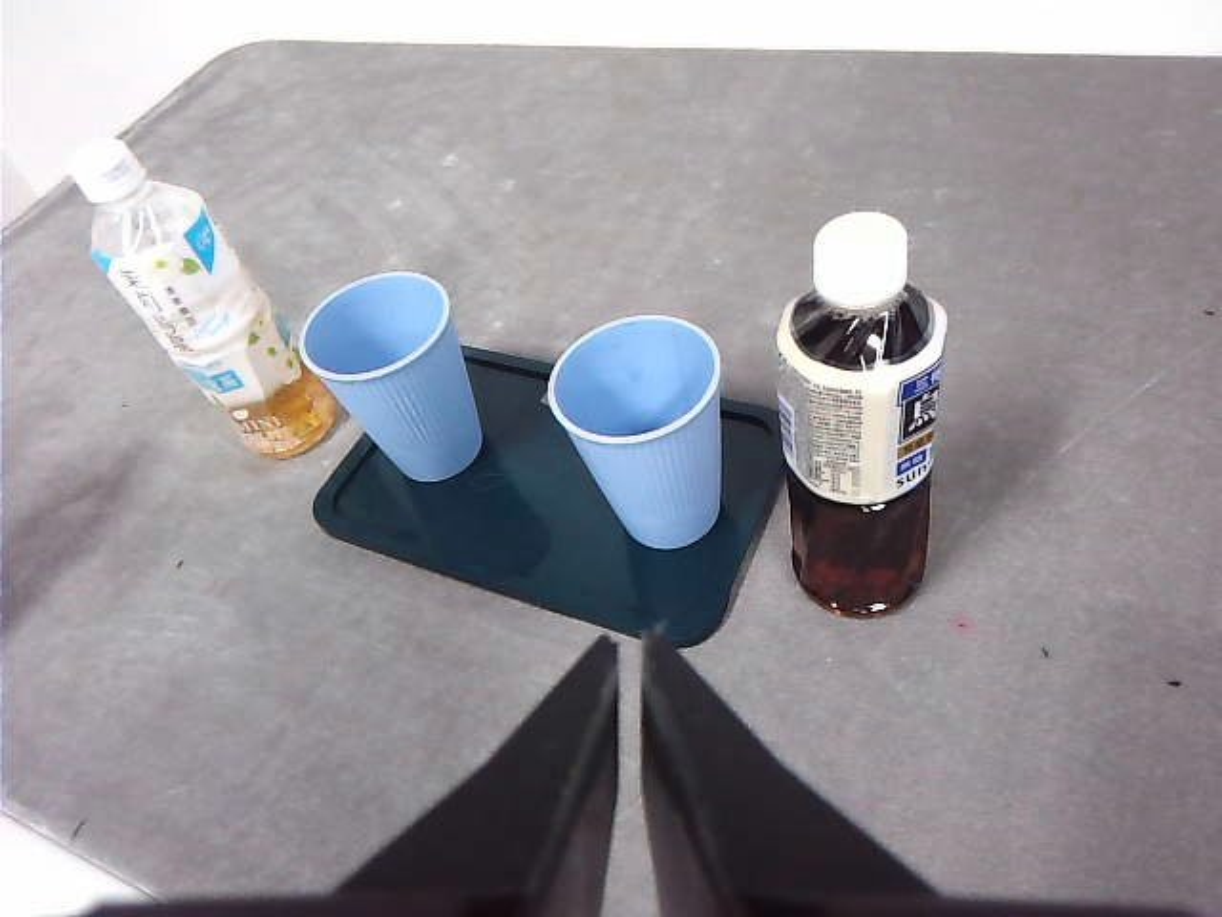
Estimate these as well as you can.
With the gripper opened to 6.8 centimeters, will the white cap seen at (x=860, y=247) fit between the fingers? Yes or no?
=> Yes.
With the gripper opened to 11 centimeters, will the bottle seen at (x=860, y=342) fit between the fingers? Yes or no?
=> Yes.
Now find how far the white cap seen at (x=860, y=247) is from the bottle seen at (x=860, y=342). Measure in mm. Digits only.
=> 33
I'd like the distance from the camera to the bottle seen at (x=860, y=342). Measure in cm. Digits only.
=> 30
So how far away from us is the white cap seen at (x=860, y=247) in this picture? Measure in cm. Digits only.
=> 29
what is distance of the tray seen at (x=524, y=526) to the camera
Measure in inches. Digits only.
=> 19
